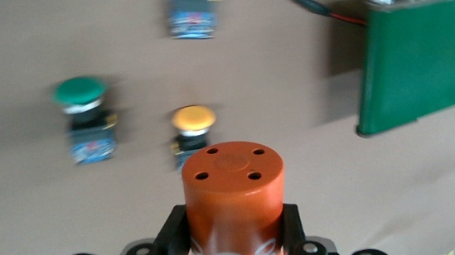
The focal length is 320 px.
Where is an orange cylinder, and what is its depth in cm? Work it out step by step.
Pixel: (232, 179)
Endpoints: (187, 218), (280, 218)
Apparent span = 280 - 187 = 93 px
True span ≈ 4.1 cm
Depth = focal length * true span / apparent span = 320 * 4.1 / 93 = 14.1 cm
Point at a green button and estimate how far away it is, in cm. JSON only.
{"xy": [83, 90], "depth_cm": 27.9}
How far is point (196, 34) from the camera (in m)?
0.29
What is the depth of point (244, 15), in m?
0.33
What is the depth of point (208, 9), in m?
0.28
